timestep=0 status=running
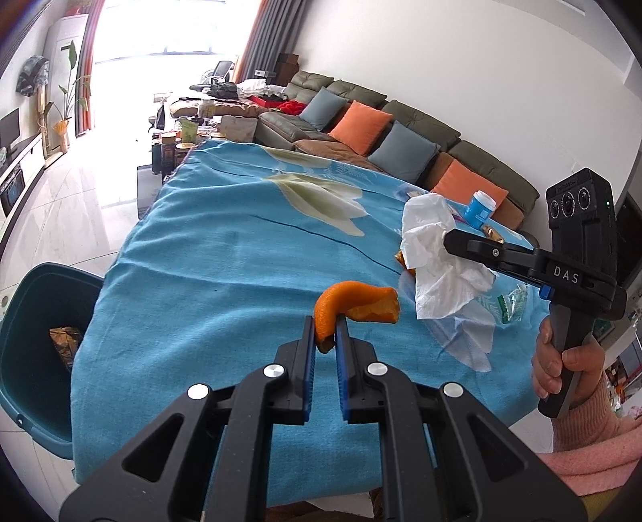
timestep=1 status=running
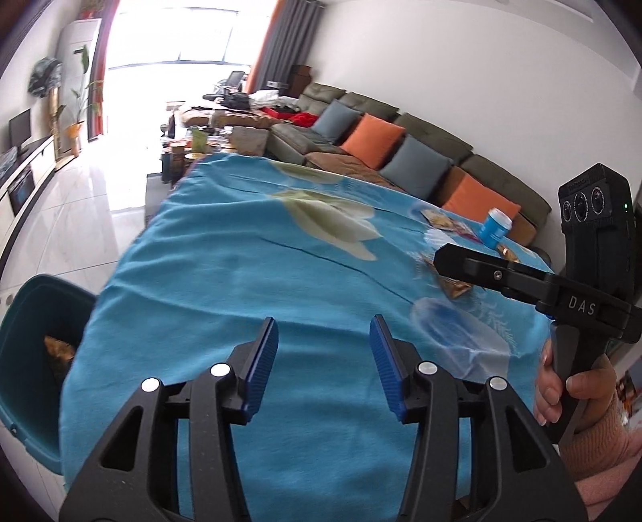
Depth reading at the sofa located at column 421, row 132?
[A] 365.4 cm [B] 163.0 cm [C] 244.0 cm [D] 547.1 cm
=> B
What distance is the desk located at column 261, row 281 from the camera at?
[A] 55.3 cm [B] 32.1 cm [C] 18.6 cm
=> C
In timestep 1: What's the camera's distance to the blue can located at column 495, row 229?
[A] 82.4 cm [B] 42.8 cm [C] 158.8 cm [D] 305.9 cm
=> B
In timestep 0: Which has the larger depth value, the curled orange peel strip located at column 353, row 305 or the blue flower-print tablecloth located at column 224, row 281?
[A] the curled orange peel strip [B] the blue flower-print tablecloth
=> B
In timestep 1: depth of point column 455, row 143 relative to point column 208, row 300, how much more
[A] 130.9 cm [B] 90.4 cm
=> A
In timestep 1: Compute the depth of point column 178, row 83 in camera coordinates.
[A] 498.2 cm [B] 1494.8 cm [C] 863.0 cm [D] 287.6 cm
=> D
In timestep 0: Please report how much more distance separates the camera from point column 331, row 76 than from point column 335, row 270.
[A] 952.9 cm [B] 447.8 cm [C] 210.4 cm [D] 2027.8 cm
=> C
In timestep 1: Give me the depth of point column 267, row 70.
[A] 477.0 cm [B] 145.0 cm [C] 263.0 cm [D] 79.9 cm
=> C
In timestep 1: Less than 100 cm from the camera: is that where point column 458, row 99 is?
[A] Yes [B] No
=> B
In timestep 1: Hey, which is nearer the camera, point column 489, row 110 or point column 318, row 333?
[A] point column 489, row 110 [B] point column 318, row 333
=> B
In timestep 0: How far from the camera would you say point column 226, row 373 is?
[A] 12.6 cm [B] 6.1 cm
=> A
